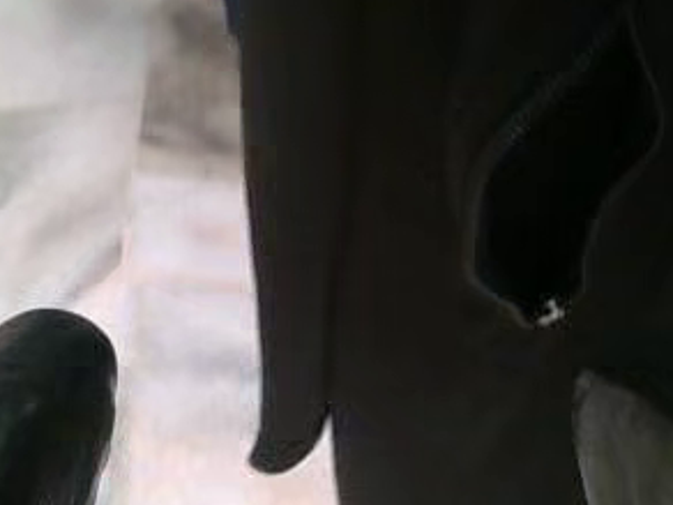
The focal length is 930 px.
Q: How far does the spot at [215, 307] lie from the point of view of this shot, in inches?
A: The z-distance from the camera to the spot at [215, 307] is 31.8 inches.
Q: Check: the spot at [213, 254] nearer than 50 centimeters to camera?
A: no
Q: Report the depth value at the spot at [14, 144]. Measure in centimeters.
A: The camera sees the spot at [14, 144] at a depth of 92.3 centimeters.
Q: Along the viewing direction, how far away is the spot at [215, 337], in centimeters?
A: The camera is separated from the spot at [215, 337] by 79.4 centimeters.
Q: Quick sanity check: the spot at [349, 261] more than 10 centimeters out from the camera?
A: yes
